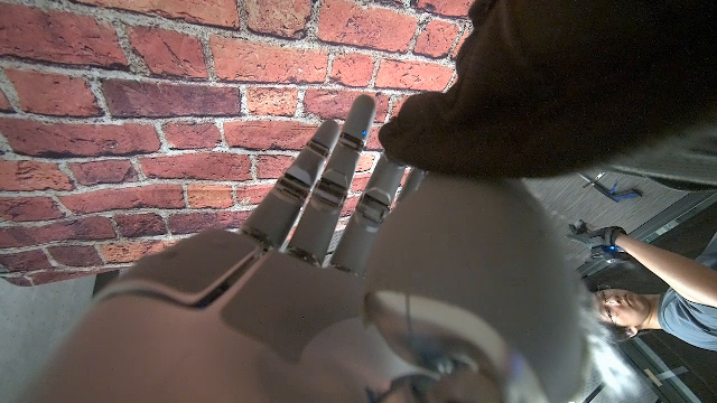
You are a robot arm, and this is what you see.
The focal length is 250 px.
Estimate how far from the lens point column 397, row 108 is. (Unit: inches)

Roughly 22.5 inches.

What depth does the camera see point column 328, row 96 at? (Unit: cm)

Roughly 49.5 centimeters from the viewpoint.

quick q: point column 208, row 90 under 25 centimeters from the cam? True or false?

False.

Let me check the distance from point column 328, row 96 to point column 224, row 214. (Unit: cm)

It's about 35.3 centimeters.

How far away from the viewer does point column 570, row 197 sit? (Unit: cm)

Estimated at 162.3 centimeters.

